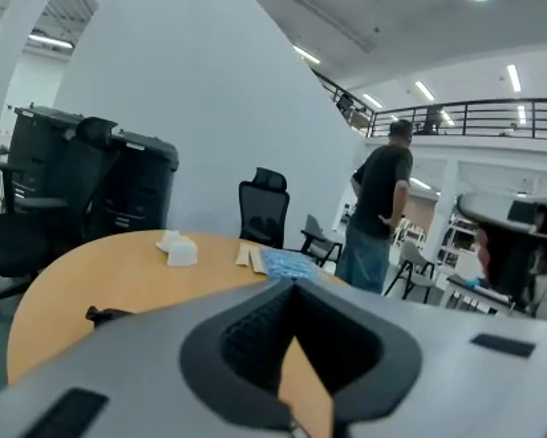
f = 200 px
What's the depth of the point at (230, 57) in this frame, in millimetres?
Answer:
1748 millimetres
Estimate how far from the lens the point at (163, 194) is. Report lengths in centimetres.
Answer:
148 centimetres
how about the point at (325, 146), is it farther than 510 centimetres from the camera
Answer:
Nope
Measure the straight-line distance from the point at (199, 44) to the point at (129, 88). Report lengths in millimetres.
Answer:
864 millimetres
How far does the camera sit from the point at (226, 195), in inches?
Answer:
90 inches
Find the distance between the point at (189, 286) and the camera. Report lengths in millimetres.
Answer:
533 millimetres
